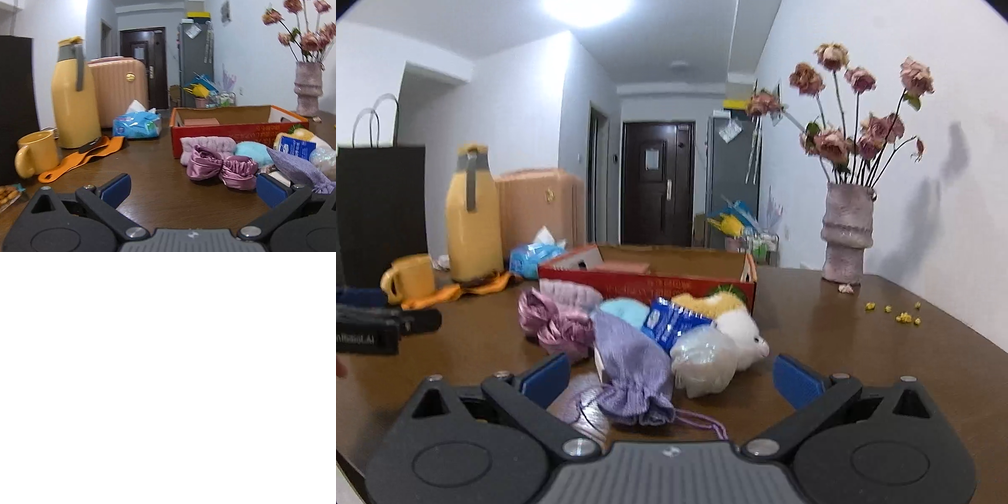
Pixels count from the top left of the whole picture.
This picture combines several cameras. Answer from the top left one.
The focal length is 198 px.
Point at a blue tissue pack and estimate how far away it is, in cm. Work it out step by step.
Position in the image: (137, 126)
Opposite edges: (136, 111), (136, 139)
Size in pixels = 139 - 111 = 28 px
Actual size ≈ 8.0 cm
Distance from the camera = focal length · actual size / size in pixels = 198 · 8.0 / 28 = 56.6 cm
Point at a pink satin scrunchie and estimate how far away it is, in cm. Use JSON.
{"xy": [222, 168], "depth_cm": 31.6}
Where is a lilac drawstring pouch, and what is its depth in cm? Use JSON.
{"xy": [298, 169], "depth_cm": 24.7}
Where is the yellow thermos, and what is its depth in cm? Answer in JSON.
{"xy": [73, 98], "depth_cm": 44.8}
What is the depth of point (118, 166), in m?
0.384
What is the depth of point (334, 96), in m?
0.802
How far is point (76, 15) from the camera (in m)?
2.181
